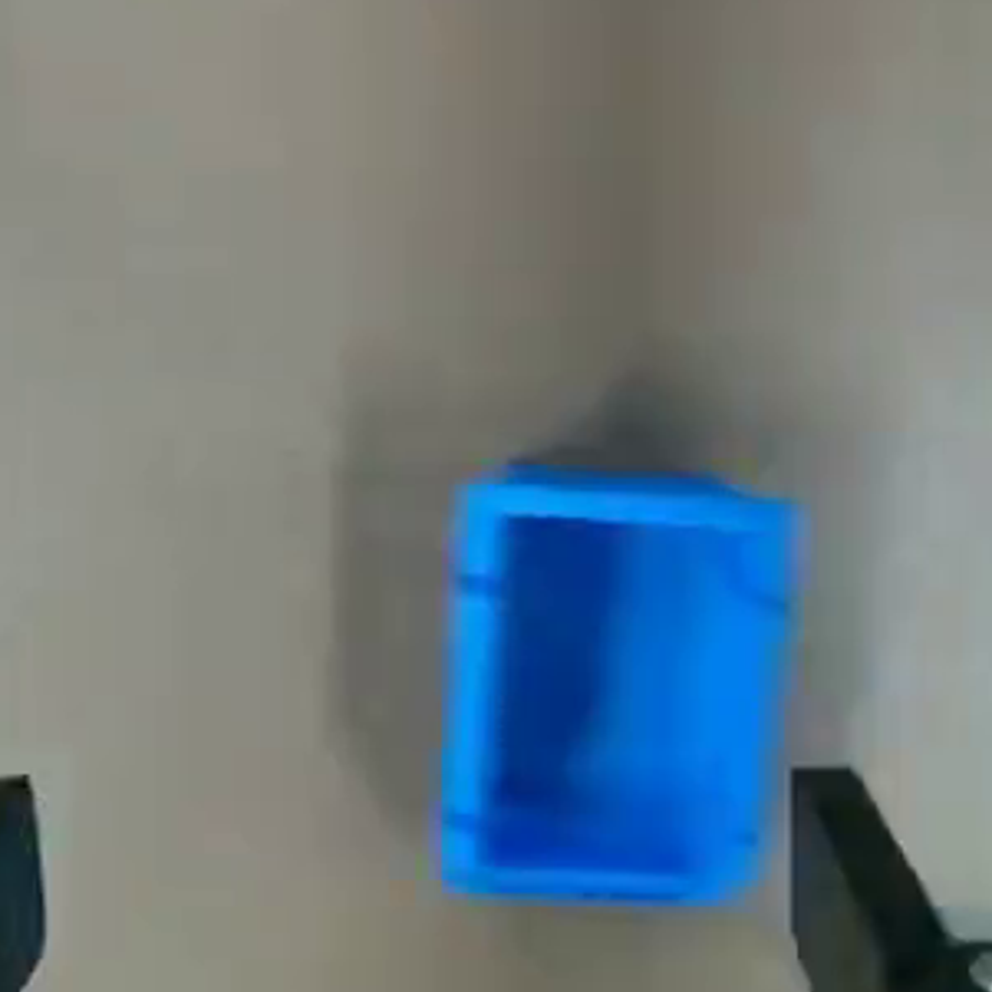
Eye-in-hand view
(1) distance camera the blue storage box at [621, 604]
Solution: Around 52.7cm.
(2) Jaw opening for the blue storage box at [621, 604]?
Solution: Around 11.6cm.
